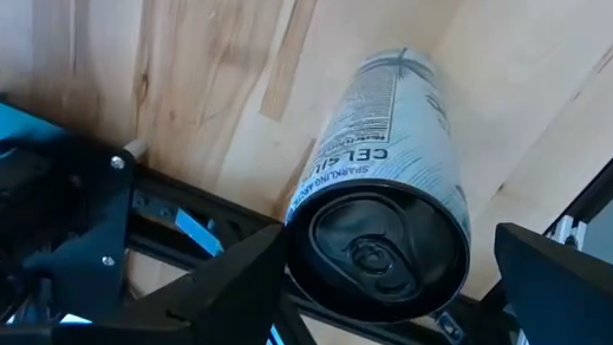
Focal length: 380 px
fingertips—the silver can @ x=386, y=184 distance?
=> 0.020 metres.
